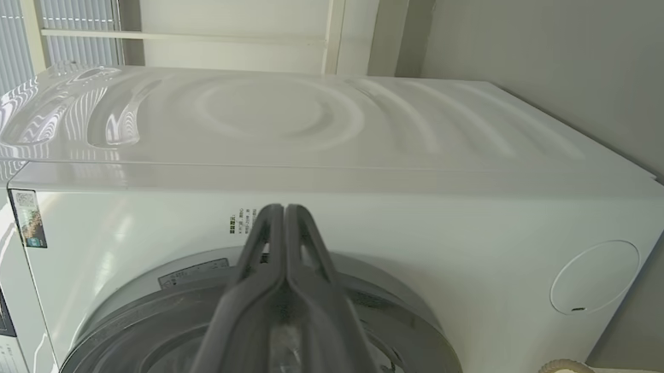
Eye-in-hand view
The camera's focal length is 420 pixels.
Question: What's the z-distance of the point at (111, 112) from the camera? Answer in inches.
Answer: 19.9

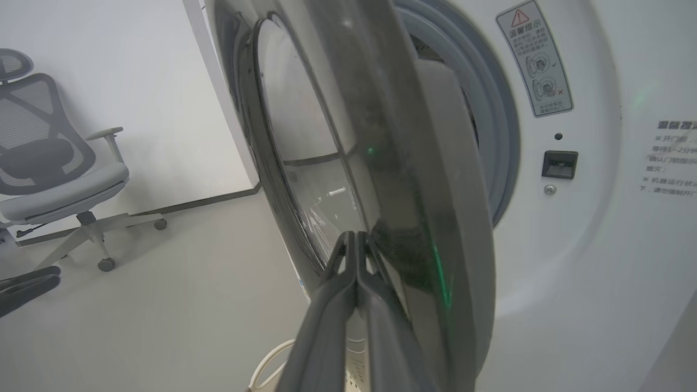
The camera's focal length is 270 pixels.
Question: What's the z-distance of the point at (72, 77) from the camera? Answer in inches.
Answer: 50.4

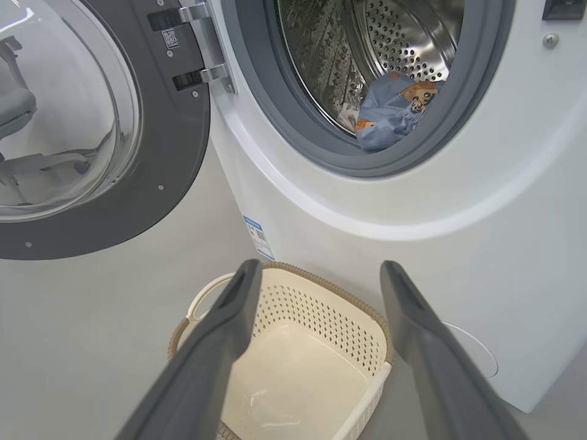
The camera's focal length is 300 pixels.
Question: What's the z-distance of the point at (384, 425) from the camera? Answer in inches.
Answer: 15.1

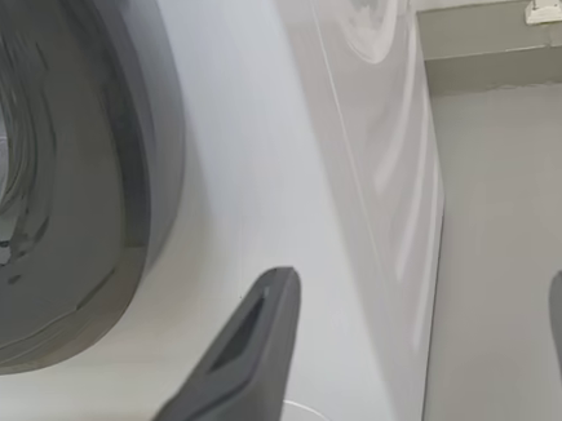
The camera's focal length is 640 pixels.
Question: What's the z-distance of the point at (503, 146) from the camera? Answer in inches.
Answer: 33.7

